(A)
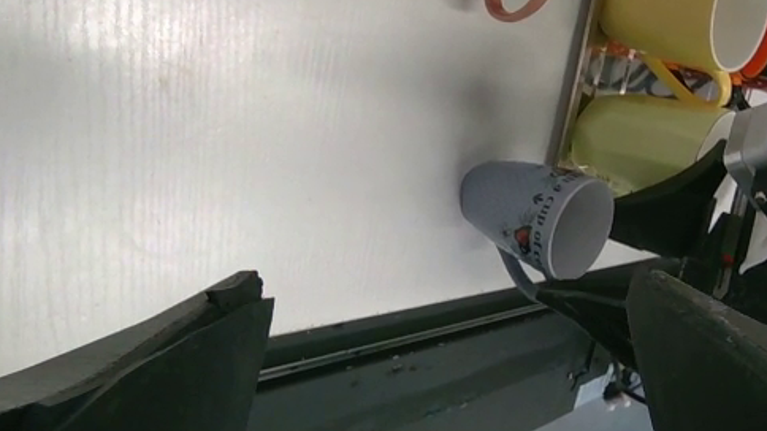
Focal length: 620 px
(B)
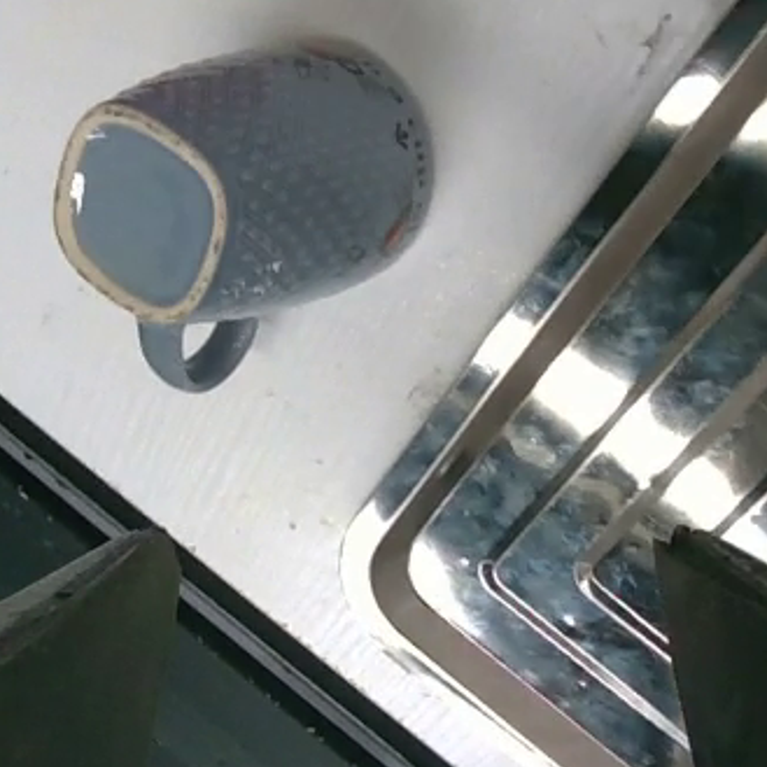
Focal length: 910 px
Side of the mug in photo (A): right.
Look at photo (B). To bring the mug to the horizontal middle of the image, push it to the right.
